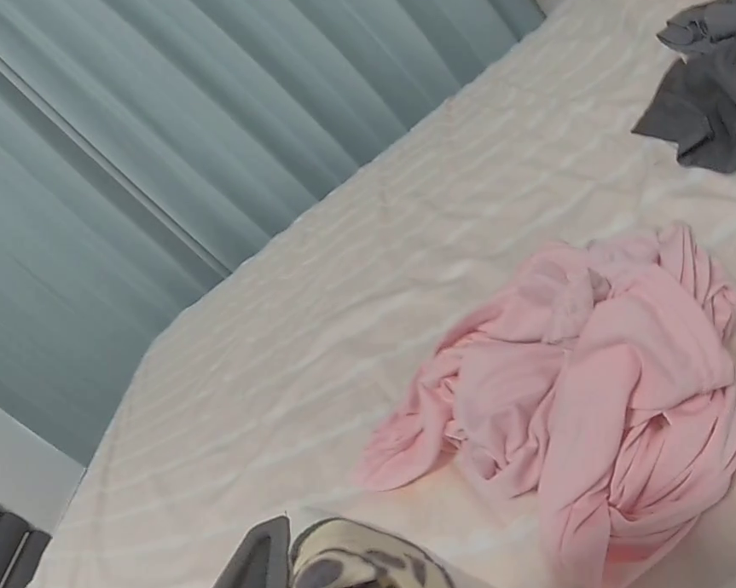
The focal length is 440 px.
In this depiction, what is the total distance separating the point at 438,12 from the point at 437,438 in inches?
47.57

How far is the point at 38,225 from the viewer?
132.8cm

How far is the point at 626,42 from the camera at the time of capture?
1.868ft

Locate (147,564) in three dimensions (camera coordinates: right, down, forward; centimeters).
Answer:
(-28.2, 36.9, 48.5)

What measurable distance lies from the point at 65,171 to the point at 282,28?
0.869m

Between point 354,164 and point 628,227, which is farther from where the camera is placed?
point 354,164

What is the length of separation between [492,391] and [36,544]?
2.501m

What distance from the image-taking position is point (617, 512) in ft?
0.614

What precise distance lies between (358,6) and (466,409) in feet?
3.886

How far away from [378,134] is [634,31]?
2.681 ft

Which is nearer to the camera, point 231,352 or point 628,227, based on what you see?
point 628,227

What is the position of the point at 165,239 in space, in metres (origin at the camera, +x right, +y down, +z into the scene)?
(-0.690, -0.189, 1.405)

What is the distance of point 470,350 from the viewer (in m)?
0.318

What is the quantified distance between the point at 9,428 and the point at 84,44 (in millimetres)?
2026

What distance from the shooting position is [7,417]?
6.152ft

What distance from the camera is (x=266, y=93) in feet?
3.934

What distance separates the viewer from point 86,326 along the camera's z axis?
5.159 ft

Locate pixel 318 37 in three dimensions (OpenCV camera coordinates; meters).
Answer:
(-0.118, -0.723, 1.132)

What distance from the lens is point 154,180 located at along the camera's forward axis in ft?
4.250

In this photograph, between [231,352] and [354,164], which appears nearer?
[231,352]

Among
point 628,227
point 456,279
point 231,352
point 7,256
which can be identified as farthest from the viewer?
point 7,256

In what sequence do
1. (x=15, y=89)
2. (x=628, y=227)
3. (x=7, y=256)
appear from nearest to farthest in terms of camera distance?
(x=628, y=227)
(x=15, y=89)
(x=7, y=256)

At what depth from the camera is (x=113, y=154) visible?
4.050 ft
